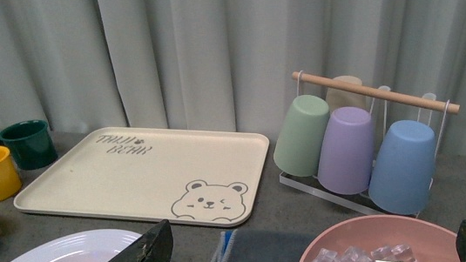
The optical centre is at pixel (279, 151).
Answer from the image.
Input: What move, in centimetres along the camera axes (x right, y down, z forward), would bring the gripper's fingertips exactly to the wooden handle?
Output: [16.6, -9.7, 38.9]
